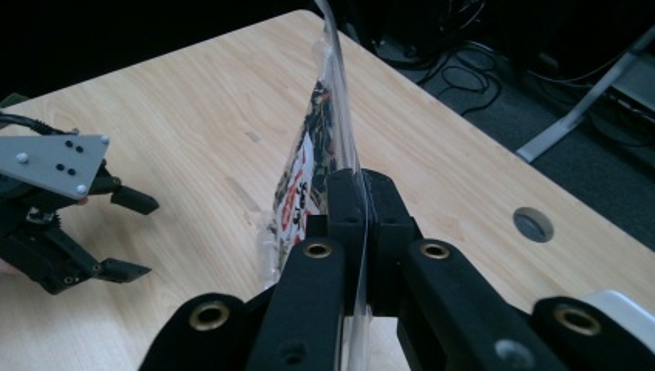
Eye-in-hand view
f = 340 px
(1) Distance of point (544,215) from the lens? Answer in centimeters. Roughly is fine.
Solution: 41
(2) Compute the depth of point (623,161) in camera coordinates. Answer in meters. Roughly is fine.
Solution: 1.36
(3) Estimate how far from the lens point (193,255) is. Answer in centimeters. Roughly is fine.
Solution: 34
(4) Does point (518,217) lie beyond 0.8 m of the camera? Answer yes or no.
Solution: no
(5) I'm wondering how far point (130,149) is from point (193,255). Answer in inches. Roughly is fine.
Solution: 7
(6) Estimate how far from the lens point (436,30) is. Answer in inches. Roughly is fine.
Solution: 60
